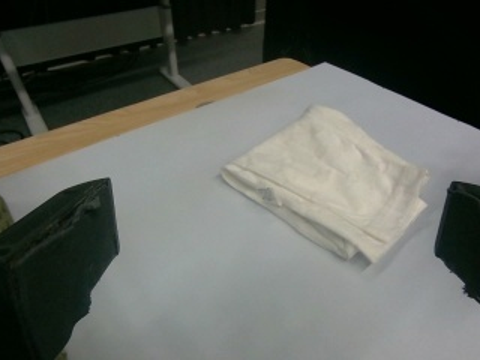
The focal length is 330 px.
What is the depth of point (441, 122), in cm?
46.1
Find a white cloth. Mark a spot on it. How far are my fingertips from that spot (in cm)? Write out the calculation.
Where the fingertips would meet: at (273, 201), depth ≈ 11.4 cm
White cloth: at (320, 174), depth ≈ 33.6 cm
Forward = object depth − fingertip depth = 33.6 − 11.4 = 22.2 cm
Right of the fingertips ≈ 6.7 cm
Down from the fingertips ≈ -1.3 cm
Straight-line distance = √(forward² + right² + down²) = √(22.2² + 6.7² + (-1.3)²) = 23.2 cm
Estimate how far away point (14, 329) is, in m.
0.06
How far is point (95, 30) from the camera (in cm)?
153.5
